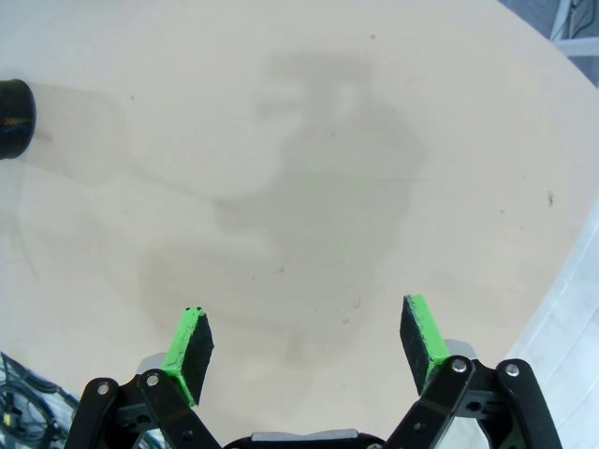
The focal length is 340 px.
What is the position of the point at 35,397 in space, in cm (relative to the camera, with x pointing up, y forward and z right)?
(-37.6, 52.9, -60.2)

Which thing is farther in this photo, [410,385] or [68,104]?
[410,385]

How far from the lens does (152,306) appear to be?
0.305m

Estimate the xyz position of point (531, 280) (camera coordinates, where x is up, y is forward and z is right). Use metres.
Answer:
(-0.054, 0.314, 0.257)

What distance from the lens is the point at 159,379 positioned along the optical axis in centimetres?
9.1

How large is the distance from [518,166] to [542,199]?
5.1cm

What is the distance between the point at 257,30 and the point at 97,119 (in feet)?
0.501

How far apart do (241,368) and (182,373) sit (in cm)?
25.7

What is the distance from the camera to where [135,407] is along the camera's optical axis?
8.7 centimetres

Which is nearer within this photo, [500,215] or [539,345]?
[500,215]

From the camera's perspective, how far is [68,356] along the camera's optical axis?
328 mm

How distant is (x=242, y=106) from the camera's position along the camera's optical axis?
0.248 meters

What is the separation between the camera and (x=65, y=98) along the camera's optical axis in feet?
0.765

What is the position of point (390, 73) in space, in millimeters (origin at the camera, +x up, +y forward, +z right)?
(125, 242, 72)

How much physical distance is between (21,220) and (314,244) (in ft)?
0.994

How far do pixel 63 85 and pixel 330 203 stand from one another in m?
0.263

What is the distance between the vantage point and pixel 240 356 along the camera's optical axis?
330 millimetres

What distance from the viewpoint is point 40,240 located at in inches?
10.87

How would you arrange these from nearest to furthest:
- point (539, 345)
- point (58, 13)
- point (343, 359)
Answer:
point (58, 13) → point (343, 359) → point (539, 345)

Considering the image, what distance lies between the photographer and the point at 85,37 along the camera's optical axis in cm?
21.6

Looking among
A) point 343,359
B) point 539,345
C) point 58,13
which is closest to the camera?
point 58,13

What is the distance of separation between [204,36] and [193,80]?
38 mm

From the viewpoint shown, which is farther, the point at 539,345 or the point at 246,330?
the point at 539,345
